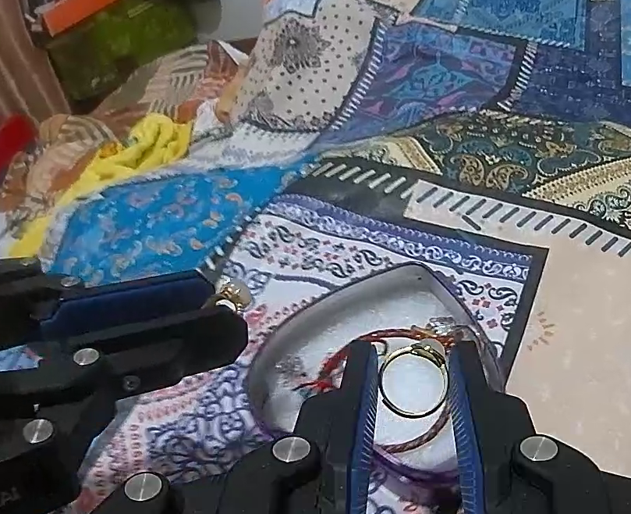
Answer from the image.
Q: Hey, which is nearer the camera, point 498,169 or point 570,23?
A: point 498,169
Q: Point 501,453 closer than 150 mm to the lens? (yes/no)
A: Yes
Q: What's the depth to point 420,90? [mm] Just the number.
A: 515
